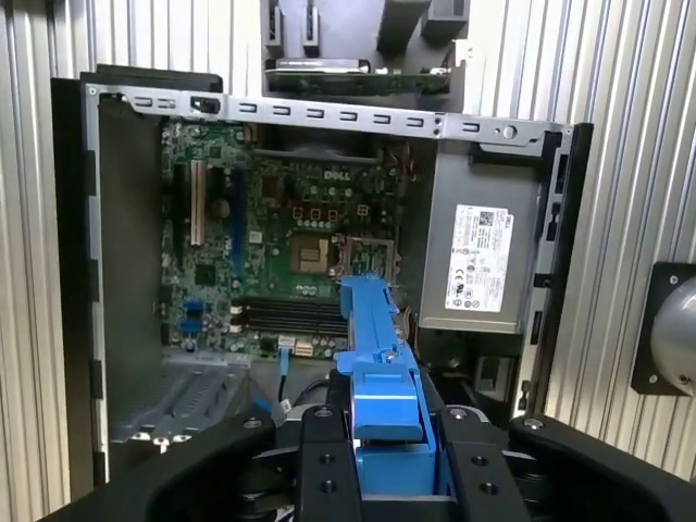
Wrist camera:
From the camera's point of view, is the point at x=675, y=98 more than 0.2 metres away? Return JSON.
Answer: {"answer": true}
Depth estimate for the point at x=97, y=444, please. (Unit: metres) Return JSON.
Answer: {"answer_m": 0.328}
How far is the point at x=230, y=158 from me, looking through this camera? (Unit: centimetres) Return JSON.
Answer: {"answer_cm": 43.9}
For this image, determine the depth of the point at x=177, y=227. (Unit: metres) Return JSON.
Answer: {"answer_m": 0.451}
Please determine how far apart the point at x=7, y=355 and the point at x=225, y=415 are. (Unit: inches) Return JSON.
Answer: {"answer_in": 11.8}
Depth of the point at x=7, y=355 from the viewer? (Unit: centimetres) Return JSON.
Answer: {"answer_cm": 49.4}
